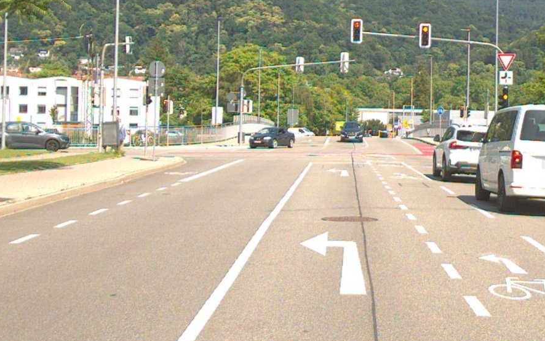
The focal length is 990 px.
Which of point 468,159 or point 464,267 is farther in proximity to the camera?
point 468,159

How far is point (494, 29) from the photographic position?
146 ft

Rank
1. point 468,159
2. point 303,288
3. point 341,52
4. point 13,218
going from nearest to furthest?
point 303,288
point 13,218
point 468,159
point 341,52

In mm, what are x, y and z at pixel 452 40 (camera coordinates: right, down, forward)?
(8240, -5685, 44923)

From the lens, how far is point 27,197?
19.1 meters

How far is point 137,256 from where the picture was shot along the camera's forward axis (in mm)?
11407

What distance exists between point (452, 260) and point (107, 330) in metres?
4.84

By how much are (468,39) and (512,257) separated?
3452 cm

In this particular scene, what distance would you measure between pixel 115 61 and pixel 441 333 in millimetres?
34523

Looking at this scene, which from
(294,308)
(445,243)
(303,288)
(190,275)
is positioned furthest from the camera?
(445,243)

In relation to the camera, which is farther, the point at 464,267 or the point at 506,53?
the point at 506,53

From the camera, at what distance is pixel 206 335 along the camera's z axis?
7398 millimetres

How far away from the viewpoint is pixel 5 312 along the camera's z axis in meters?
8.32

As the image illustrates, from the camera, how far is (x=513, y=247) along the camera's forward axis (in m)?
12.3

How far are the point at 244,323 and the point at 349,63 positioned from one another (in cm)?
6236

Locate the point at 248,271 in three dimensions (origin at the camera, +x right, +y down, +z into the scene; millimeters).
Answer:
(-242, 978, 10244)

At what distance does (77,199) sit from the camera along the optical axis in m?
19.9

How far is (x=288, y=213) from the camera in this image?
651 inches

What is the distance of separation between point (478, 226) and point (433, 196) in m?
5.99

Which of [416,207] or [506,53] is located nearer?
[416,207]

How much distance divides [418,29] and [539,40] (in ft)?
32.3

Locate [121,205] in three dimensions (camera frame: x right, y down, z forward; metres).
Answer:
(-2.71, 0.59, 18.38)

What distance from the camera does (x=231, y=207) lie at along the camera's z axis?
17810mm
